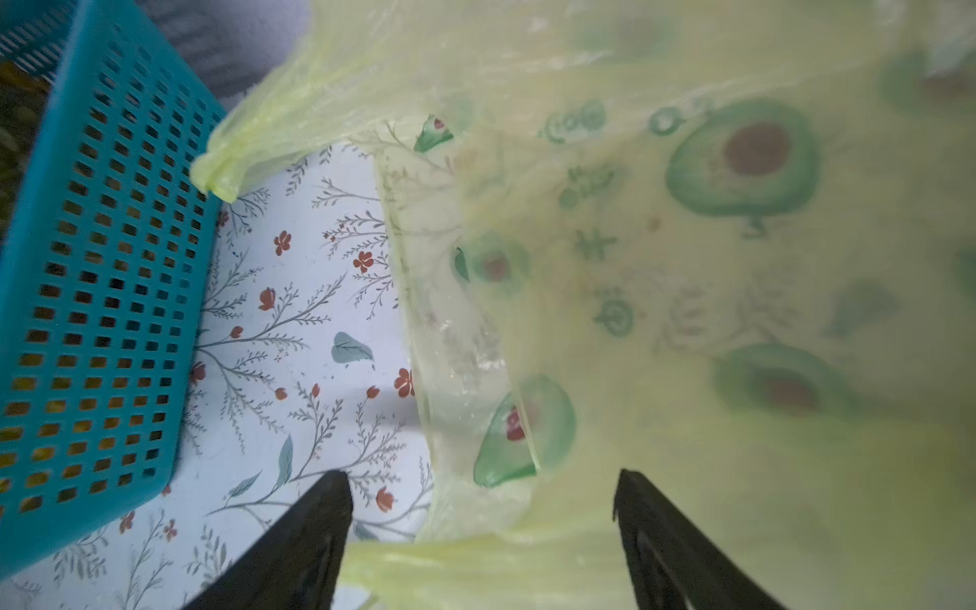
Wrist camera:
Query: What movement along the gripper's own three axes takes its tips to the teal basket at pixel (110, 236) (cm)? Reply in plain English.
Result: 21.5 centimetres left, 3.1 centimetres up and 12.4 centimetres forward in the hand's frame.
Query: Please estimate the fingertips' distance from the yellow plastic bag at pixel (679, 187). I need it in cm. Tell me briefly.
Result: Roughly 16.9 centimetres.
